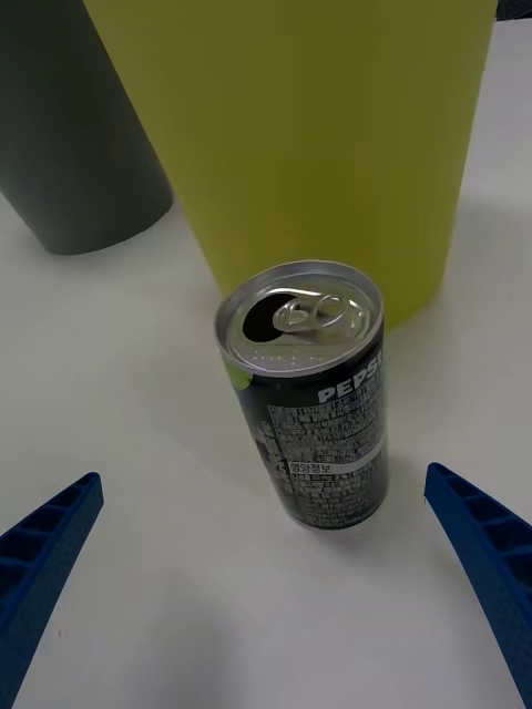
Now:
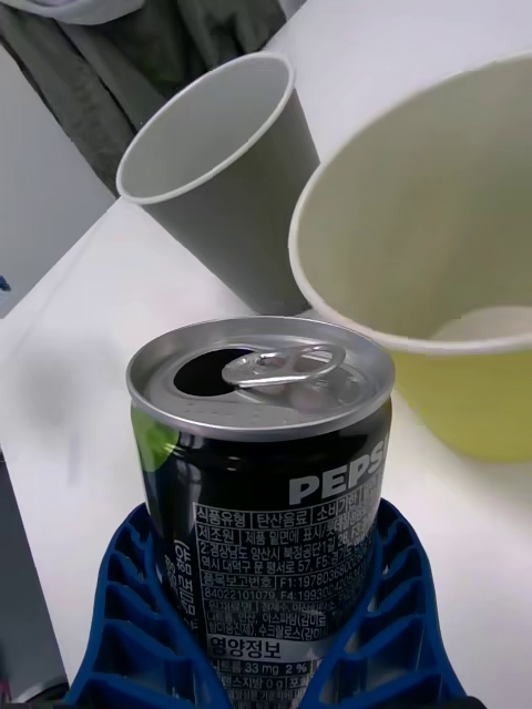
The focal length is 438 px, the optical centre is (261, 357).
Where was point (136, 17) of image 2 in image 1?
out of view
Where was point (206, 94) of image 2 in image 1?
out of view
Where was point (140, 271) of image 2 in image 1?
out of view
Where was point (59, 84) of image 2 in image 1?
out of view
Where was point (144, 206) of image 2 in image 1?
out of view
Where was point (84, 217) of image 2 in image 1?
out of view
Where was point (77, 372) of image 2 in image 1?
out of view
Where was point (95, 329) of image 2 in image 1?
out of view
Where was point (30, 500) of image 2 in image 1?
out of view
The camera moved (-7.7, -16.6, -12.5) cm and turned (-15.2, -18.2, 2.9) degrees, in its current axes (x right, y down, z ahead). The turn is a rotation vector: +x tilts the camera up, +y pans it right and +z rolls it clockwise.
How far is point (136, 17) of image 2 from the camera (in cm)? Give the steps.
Same point in image 1: out of view, so can't triangulate
Depth by eye ≈ 107.6 cm
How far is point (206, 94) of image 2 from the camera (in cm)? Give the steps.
Same point in image 1: out of view, so can't triangulate
Depth by eye ≈ 45.8 cm
